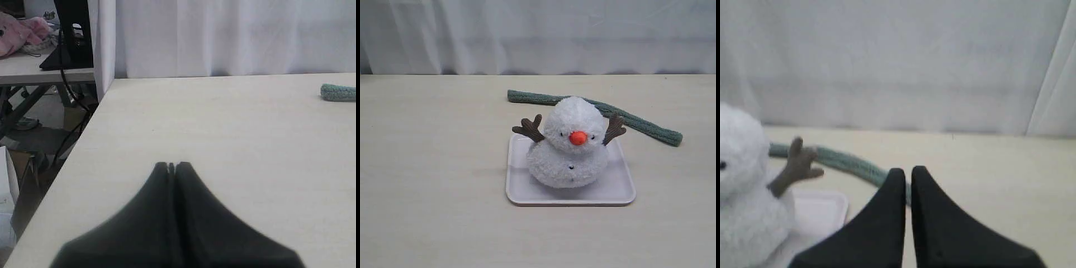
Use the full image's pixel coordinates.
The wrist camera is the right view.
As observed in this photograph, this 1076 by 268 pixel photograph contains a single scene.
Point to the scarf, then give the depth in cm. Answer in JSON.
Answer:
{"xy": [850, 160], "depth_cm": 57.5}

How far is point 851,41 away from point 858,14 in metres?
0.06

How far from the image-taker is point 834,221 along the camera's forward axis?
415mm

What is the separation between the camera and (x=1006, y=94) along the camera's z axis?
71.4 centimetres

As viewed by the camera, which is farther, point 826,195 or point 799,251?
point 826,195

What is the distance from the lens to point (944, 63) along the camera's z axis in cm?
67.5

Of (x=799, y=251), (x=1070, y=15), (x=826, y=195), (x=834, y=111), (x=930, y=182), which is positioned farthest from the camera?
(x=834, y=111)

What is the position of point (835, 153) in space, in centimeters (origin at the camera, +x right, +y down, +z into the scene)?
(-13.7, 6.8, 60.4)

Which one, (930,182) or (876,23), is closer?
(930,182)

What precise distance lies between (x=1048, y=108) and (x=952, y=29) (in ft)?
1.06

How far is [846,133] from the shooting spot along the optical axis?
2.273 feet

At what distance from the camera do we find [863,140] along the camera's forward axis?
668 mm

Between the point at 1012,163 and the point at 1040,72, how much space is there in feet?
0.82

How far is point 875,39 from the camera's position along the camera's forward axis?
2.131 ft

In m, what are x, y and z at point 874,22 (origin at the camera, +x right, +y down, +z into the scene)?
(-0.053, -0.228, 0.632)

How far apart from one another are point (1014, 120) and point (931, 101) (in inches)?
9.21

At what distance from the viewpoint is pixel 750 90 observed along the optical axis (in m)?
0.71

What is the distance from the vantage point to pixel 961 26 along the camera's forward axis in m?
0.63
